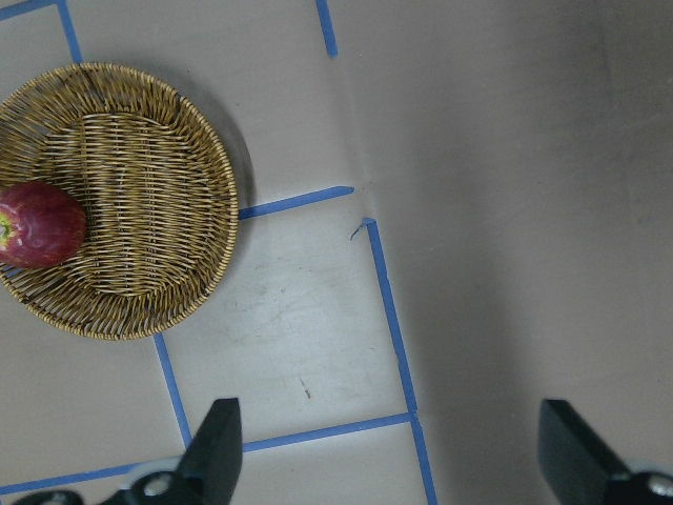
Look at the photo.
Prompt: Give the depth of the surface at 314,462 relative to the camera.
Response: approximately 497 mm

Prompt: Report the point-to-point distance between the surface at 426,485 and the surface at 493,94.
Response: approximately 388 mm

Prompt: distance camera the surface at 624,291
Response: approximately 459 mm

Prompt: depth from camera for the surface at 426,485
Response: approximately 493 mm

